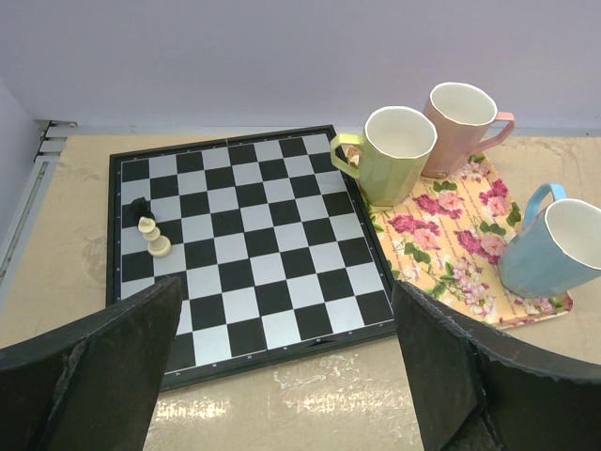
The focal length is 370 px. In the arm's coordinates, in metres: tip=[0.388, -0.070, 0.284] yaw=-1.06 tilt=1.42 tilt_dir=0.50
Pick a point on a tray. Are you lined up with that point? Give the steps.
Tray: at (443, 239)
Going straight down, the gripper lands at: (285, 396)
Error right in the picture ≈ 0.201 m
Error up in the picture ≈ 0.187 m
Picture right, in the arm's axes = (cos(yaw), sin(yaw)) = (cos(-1.06), sin(-1.06)) = (0.489, -0.872)
Picture up, in the arm's axes = (-sin(yaw), cos(yaw)) = (0.872, 0.489)
Move = error right · picture right + error up · picture up = 0.201 · (0.489, -0.872) + 0.187 · (0.872, 0.489) = (0.261, -0.084) m
Goal = tip + move = (0.388, -0.070) + (0.261, -0.084) = (0.649, -0.154) m
Length of the move = √(0.261² + (-0.084)²) = 0.274 m
Lined up (within 0.02 m)? 0.274 ≥ 0.02, so no
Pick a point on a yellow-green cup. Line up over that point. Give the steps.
Yellow-green cup: at (397, 141)
Going straight down, the gripper lands at: (285, 396)
Error right in the picture ≈ 0.131 m
Error up in the picture ≈ 0.272 m
Picture right, in the arm's axes = (cos(yaw), sin(yaw)) = (cos(-1.06), sin(-1.06)) = (0.489, -0.872)
Picture up, in the arm's axes = (-sin(yaw), cos(yaw)) = (0.872, 0.489)
Move = error right · picture right + error up · picture up = 0.131 · (0.489, -0.872) + 0.272 · (0.872, 0.489) = (0.301, 0.019) m
Goal = tip + move = (0.388, -0.070) + (0.301, 0.019) = (0.689, -0.051) m
Length of the move = √(0.301² + 0.019²) = 0.302 m
Lined up to begin with (within 0.02 m)? 0.302 ≥ 0.02, so no
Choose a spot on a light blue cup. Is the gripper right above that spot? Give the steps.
Light blue cup: at (554, 256)
Going straight down, the gripper lands at: (285, 396)
Error right in the picture ≈ 0.261 m
Error up in the picture ≈ 0.110 m
Picture right, in the arm's axes = (cos(yaw), sin(yaw)) = (cos(-1.06), sin(-1.06)) = (0.489, -0.872)
Picture up, in the arm's axes = (-sin(yaw), cos(yaw)) = (0.872, 0.489)
Move = error right · picture right + error up · picture up = 0.261 · (0.489, -0.872) + 0.110 · (0.872, 0.489) = (0.224, -0.174) m
Goal = tip + move = (0.388, -0.070) + (0.224, -0.174) = (0.612, -0.244) m
Length of the move = √(0.224² + (-0.174)²) = 0.284 m
Lined up (within 0.02 m)? 0.284 ≥ 0.02, so no
